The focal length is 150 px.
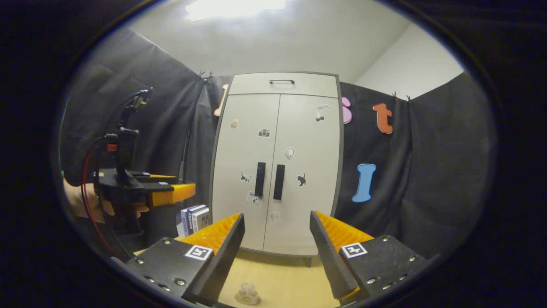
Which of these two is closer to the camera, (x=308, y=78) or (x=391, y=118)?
(x=308, y=78)

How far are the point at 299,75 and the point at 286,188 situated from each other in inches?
23.15

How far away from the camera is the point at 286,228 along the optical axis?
0.49 m

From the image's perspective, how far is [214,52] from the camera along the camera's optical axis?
167.9 cm

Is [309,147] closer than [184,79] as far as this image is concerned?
Yes

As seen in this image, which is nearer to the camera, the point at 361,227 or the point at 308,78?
the point at 308,78

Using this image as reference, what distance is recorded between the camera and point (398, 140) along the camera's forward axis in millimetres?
802

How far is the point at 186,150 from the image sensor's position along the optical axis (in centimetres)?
90.9

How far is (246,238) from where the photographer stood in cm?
50.4

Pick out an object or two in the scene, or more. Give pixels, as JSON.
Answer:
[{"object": "small clear squat bottle", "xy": [247, 294]}]

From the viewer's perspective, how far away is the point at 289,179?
505mm

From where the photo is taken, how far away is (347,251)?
60mm

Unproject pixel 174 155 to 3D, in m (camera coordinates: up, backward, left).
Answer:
(-0.009, -0.809, 0.673)

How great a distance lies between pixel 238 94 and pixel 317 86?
37.5 cm

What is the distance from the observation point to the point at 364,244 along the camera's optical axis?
0.06 m

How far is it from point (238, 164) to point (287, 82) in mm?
479

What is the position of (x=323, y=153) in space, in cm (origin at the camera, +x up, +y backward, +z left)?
(0.2, -50.2, -18.2)

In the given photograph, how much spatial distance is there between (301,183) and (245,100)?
45.4 cm
